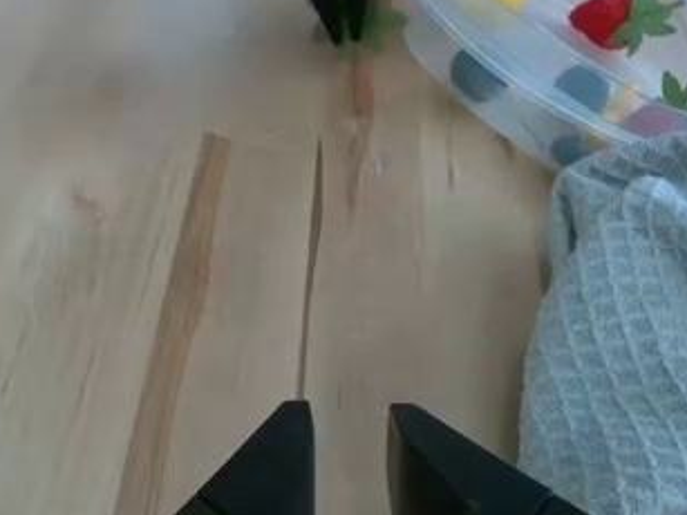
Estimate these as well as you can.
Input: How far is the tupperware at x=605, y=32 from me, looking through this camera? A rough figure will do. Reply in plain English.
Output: The range from the camera to the tupperware at x=605, y=32 is 38 centimeters.
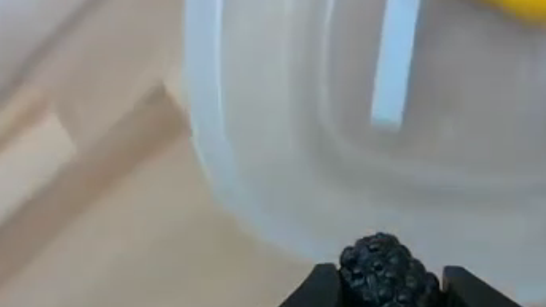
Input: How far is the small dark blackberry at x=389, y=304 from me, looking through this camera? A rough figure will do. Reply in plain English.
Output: The range from the camera to the small dark blackberry at x=389, y=304 is 10 centimeters.
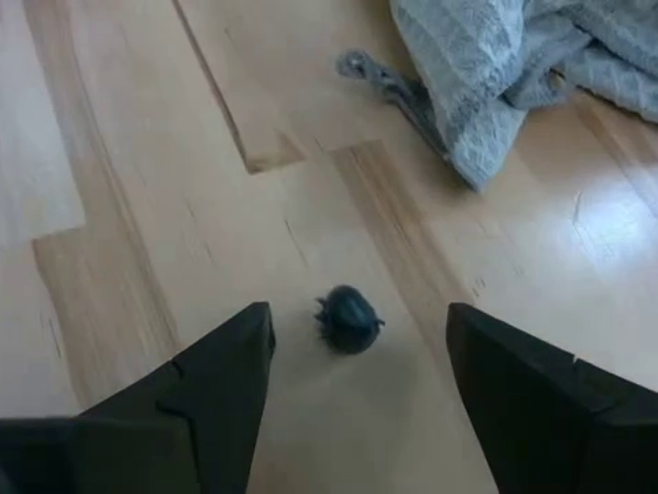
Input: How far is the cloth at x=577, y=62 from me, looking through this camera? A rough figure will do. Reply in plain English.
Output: The range from the camera to the cloth at x=577, y=62 is 16 centimeters.
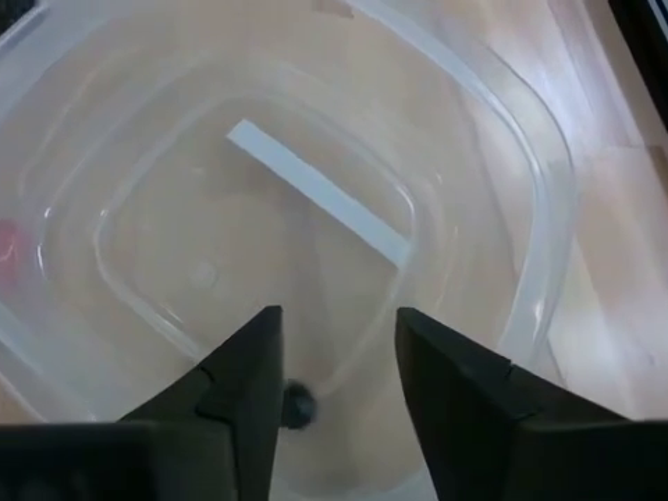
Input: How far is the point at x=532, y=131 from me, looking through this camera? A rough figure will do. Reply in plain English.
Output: The range from the camera to the point at x=532, y=131 is 24 centimeters.
